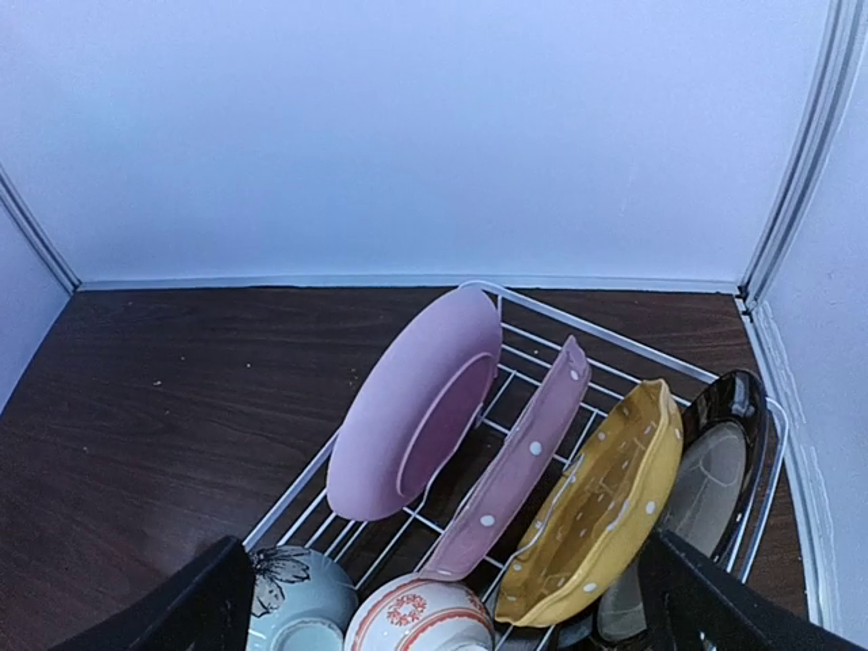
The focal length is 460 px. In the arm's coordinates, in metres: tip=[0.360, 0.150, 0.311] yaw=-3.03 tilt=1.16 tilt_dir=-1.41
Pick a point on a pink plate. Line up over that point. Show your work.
Pink plate: at (414, 407)
Where the gripper would land: (487, 634)
Error right in the picture ≈ -0.031 m
Error up in the picture ≈ 0.120 m
Picture right, in the arm's axes = (cos(yaw), sin(yaw)) = (cos(-3.03), sin(-3.03)) = (-0.994, -0.111)
Picture up, in the arm's axes = (-sin(yaw), cos(yaw)) = (0.111, -0.994)
Move = error right * picture right + error up * picture up = -0.031 * (-0.994, -0.111) + 0.120 * (0.111, -0.994) = (0.044, -0.116) m
New position = tip + move = (0.360, 0.150) + (0.044, -0.116) = (0.404, 0.034) m
Distance to move = sqrt(0.044^2 + (-0.116)^2) = 0.124 m
Lined up already (within 0.02 m)? 0.124 >= 0.02, so no
